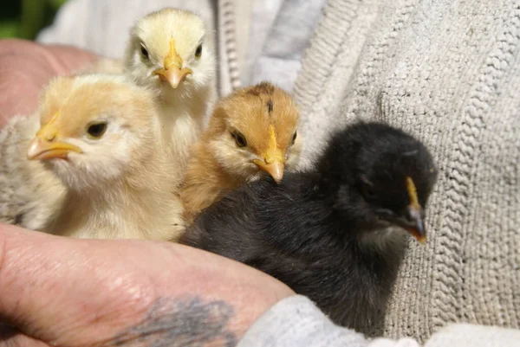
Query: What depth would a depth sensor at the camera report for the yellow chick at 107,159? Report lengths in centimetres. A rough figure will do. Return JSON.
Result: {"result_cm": 26}
